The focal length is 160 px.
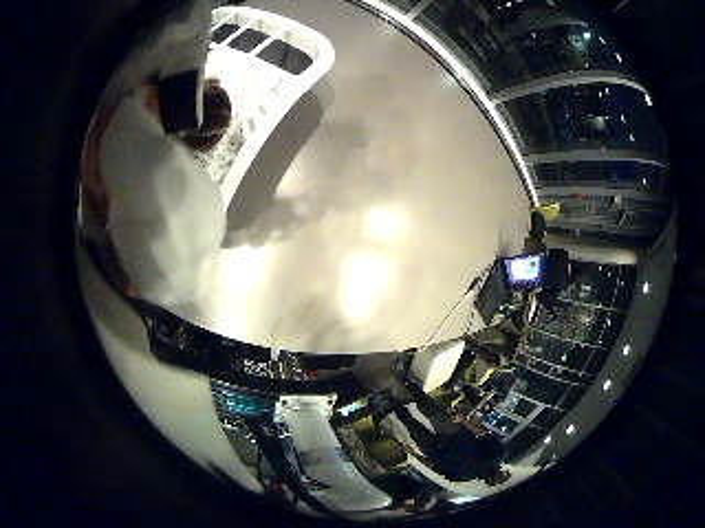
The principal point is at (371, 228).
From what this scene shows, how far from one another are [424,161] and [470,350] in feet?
9.930

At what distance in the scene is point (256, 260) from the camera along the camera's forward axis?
244 millimetres

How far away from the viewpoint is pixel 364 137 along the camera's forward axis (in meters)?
0.325

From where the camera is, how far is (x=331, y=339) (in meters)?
0.316

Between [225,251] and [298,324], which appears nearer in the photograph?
[225,251]

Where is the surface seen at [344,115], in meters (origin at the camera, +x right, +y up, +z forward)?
(-0.062, 0.216, 0.300)

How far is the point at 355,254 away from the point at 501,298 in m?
0.959

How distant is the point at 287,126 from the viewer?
0.252m

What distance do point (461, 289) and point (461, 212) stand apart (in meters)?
0.287

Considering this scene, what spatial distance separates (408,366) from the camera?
133.0 centimetres

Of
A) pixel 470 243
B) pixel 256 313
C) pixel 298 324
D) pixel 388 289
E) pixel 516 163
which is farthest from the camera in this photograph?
pixel 516 163

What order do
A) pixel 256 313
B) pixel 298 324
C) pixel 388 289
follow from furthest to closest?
pixel 388 289
pixel 298 324
pixel 256 313

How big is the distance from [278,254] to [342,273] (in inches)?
5.11

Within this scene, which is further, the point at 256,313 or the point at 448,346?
the point at 448,346

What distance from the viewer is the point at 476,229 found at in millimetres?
559

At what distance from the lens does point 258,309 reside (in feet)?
0.801

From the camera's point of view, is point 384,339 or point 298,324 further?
point 384,339

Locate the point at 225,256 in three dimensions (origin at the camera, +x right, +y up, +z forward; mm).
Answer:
(-256, -61, 216)

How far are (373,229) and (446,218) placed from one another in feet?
0.791

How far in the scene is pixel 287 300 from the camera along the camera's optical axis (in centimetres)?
27.1

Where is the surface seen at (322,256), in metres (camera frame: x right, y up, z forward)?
(-0.100, -0.067, 0.302)

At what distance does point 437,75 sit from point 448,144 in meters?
0.263

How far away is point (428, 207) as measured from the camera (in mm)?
424
